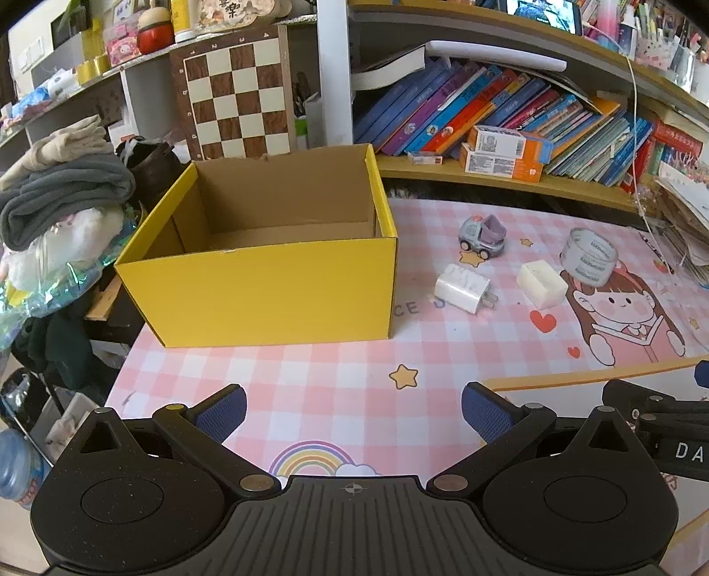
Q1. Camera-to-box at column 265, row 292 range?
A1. Looks like 26.5 centimetres.

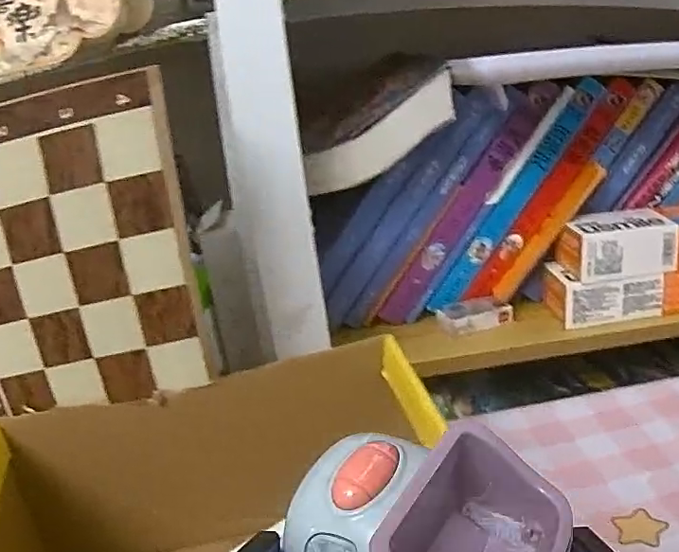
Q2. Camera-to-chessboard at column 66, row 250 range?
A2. Looks like 35.3 centimetres.

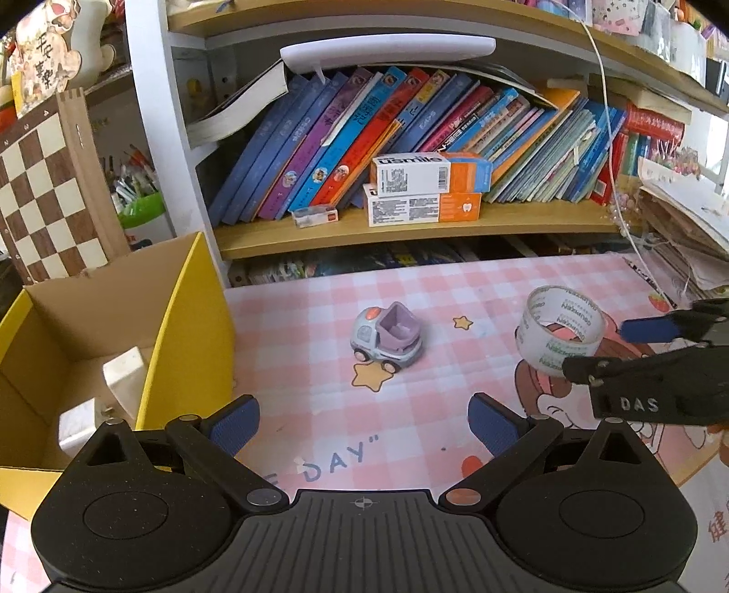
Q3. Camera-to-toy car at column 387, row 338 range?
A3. Looks like 27.3 centimetres.

